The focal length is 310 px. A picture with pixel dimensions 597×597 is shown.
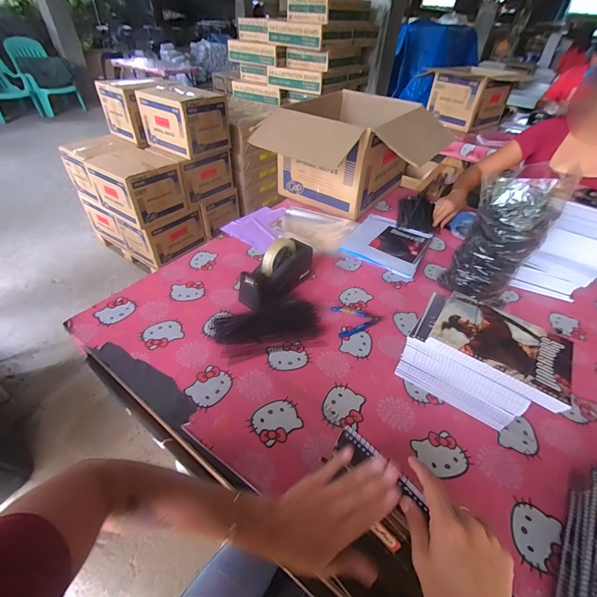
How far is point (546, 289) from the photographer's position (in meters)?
0.830

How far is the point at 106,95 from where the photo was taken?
7.051ft

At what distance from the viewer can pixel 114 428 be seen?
4.704 ft

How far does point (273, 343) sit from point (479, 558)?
0.467 metres

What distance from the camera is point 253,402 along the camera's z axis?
0.569 metres

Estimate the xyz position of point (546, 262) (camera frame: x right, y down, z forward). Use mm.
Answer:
(670, -96, 827)

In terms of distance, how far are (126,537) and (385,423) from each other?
1.200 metres

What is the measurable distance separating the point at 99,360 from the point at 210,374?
0.747 ft

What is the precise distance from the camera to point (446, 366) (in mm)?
534

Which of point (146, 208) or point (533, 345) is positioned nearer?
point (533, 345)

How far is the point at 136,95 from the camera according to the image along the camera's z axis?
1.988m

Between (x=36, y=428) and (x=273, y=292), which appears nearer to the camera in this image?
(x=273, y=292)

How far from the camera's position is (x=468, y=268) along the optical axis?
0.738m

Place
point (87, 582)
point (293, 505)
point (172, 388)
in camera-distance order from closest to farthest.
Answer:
point (293, 505)
point (172, 388)
point (87, 582)

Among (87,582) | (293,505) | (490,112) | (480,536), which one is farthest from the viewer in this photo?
(490,112)

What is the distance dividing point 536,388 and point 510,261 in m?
0.332

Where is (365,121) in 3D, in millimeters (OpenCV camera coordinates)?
(305, -802, 1391)

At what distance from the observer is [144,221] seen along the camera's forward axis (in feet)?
6.190

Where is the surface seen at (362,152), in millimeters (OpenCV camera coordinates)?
(191, -439, 922)

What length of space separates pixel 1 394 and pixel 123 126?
190.7 cm

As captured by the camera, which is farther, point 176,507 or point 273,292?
point 273,292

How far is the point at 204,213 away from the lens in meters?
2.249

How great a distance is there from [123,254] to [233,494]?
245.6 cm
